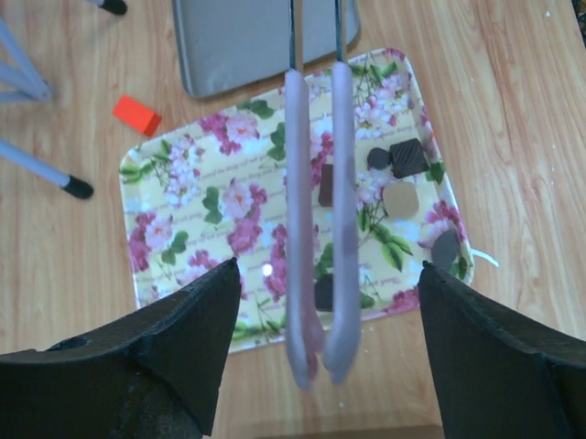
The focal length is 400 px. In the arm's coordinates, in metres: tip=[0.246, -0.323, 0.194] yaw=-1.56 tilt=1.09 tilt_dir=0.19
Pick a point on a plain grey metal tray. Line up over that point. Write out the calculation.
Plain grey metal tray: pixel (230, 31)
Going straight down, the gripper lands at: (400, 282)
Gap right in the picture ≈ -0.163 m
Gap up in the picture ≈ 0.249 m
Picture right, in the arm's axes = (cos(yaw), sin(yaw)) = (cos(-1.56), sin(-1.56)) = (0.011, -1.000)
Picture up, in the arm's axes = (-sin(yaw), cos(yaw)) = (1.000, 0.011)
Move = gap right * picture right + gap up * picture up = -0.163 * (0.011, -1.000) + 0.249 * (1.000, 0.011) = (0.247, 0.166) m
Goal = tip + move = (0.246, -0.323) + (0.247, 0.166) = (0.493, -0.157) m
Length of the move = sqrt(0.247^2 + 0.166^2) = 0.298 m
Lined up to begin with (within 0.02 m)? 0.298 >= 0.02, so no
